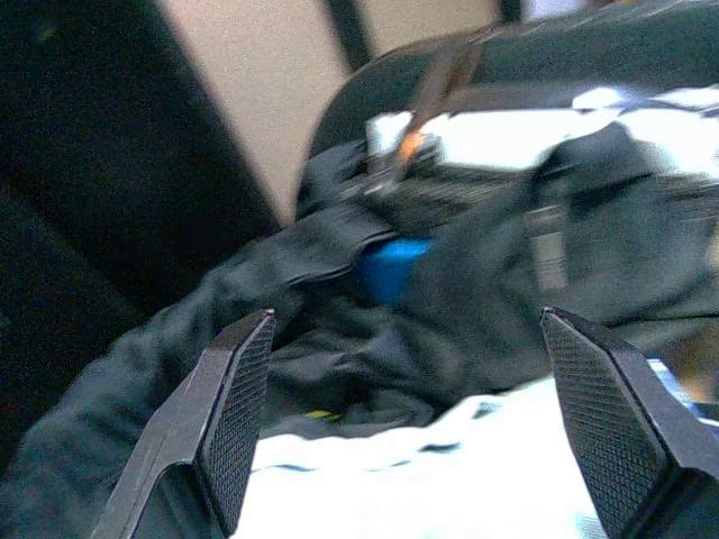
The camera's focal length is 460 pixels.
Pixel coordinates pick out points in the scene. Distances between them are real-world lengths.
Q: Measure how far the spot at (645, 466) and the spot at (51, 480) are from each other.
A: 0.245 meters
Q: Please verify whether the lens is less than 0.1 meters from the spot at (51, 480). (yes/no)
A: No
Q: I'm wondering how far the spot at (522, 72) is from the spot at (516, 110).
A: 0.033 meters
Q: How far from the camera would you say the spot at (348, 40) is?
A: 0.722 meters
